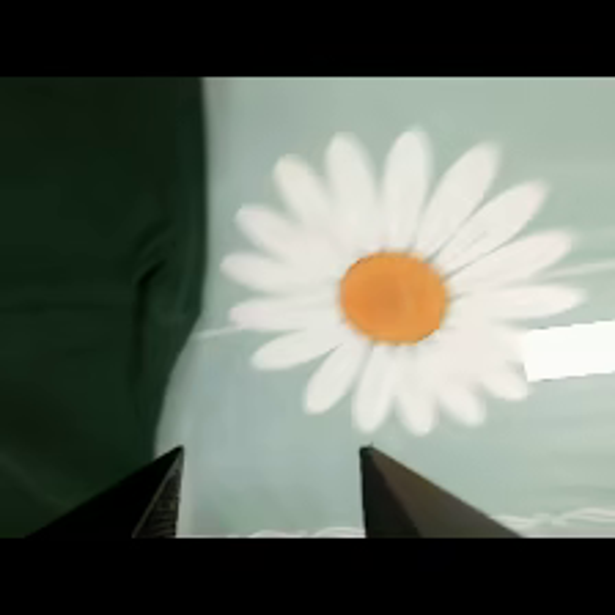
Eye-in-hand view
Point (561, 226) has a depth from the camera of 20 centimetres.
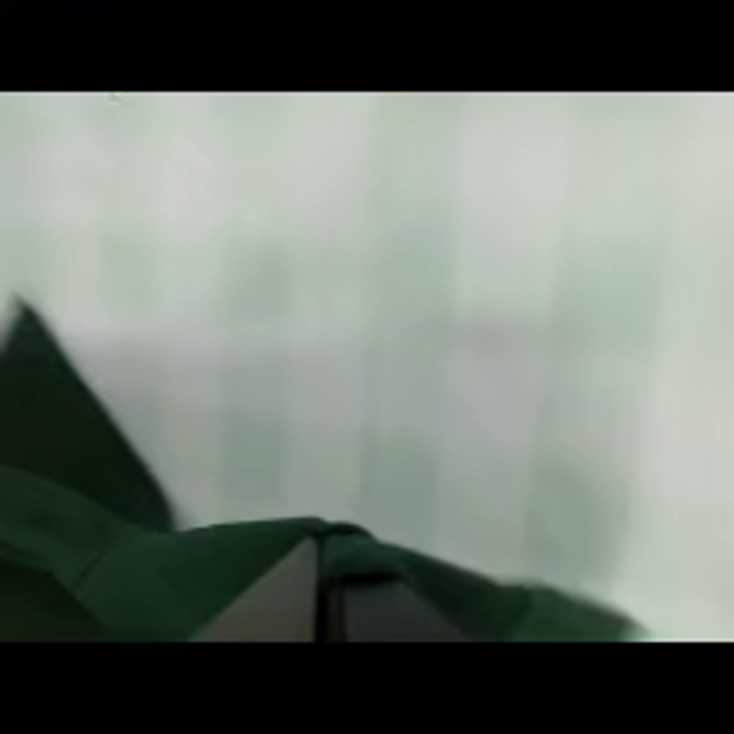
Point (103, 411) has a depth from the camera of 43 centimetres.
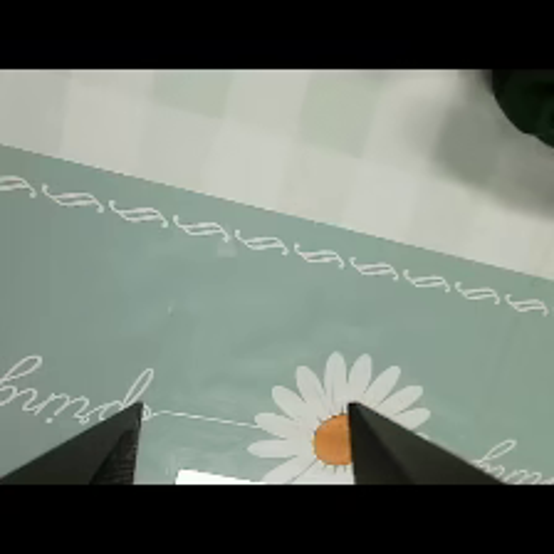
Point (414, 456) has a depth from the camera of 15 centimetres.
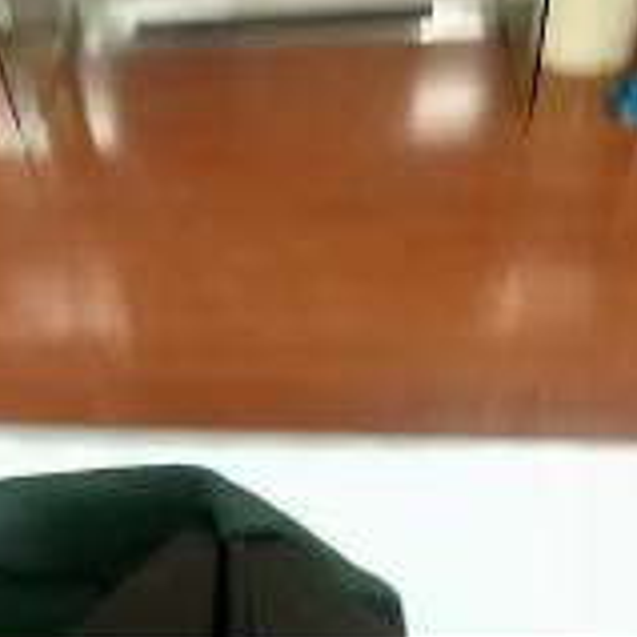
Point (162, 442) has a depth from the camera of 76 centimetres.
